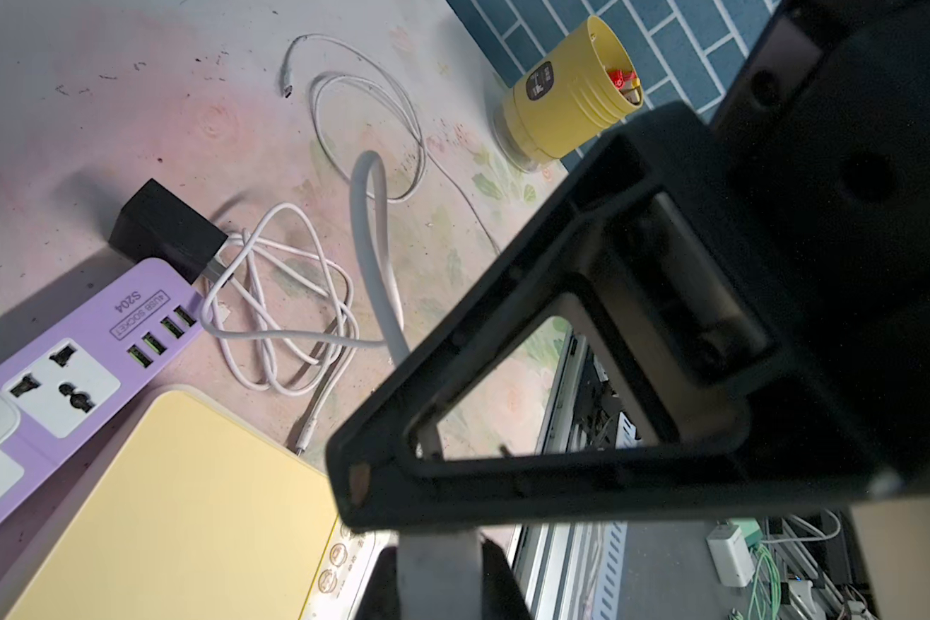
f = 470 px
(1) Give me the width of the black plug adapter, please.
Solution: 3.4cm
